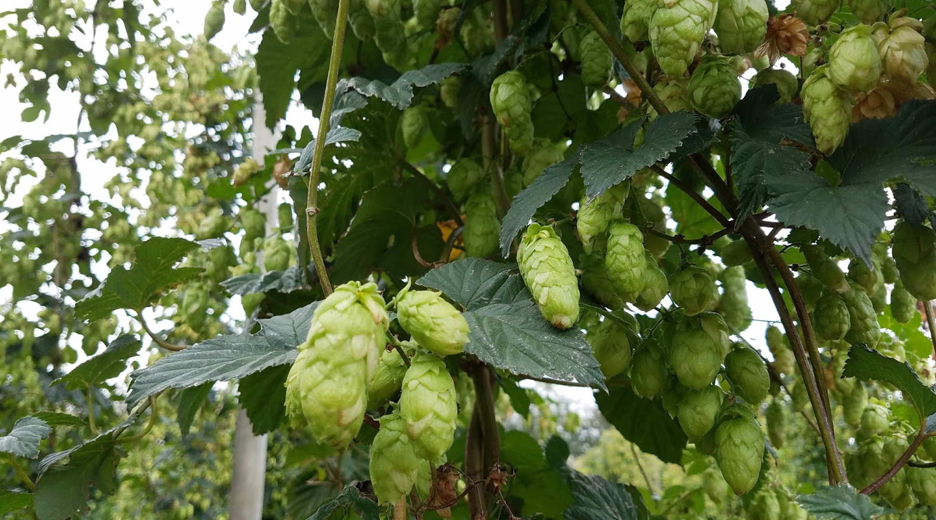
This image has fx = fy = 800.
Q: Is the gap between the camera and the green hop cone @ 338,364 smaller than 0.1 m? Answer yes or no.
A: No.
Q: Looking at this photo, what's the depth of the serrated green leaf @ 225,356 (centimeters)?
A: Depth: 31.8 cm.
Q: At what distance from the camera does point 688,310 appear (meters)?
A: Maybe 0.351 m.
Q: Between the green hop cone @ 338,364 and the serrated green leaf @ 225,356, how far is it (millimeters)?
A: It comes to 113 mm.
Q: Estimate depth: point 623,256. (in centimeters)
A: That's 30.9 cm.
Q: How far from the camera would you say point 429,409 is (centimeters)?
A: Around 24.6 cm.
